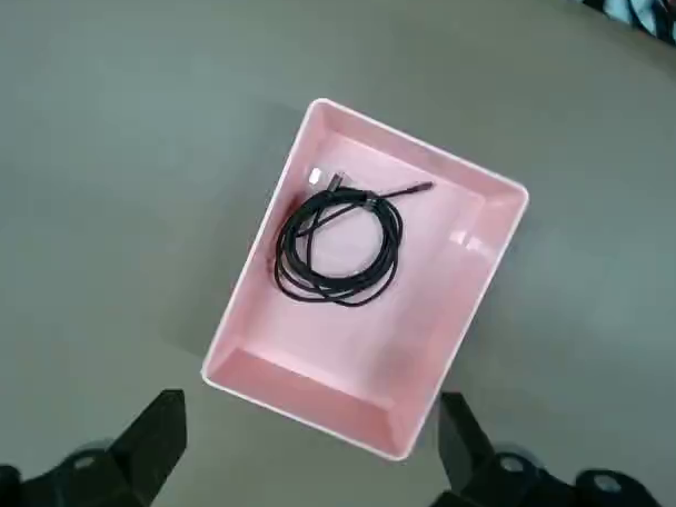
- what is distance between the surface at (287,439) and the surface at (439,480)
Answer in inches. No need to be exact.
- Around 8 inches.
- what is distance between the surface at (405,304) and the surface at (306,123)
Answer in inches. No need to be exact.
- Around 10 inches.
- what is distance between the surface at (280,225) and the surface at (262,268)
Answer in inches. No need to be exact.
- Around 2 inches.
- Under 28 inches from the camera, the surface at (287,439)? Reply YES or NO.
- YES.
